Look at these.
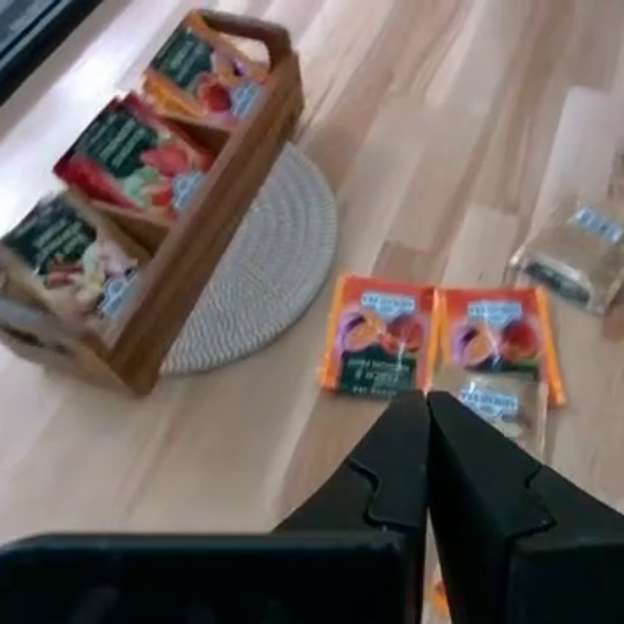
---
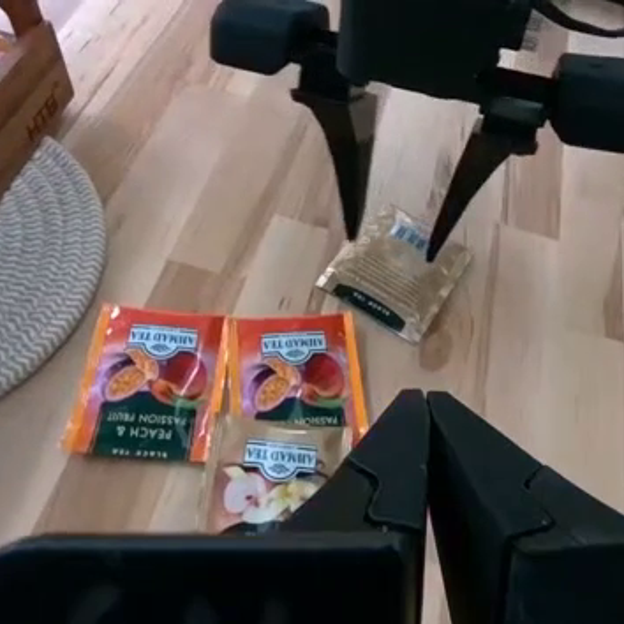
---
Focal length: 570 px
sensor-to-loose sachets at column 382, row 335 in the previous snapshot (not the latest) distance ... 33.4 cm.
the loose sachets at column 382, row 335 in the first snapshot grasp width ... 5.6 cm.
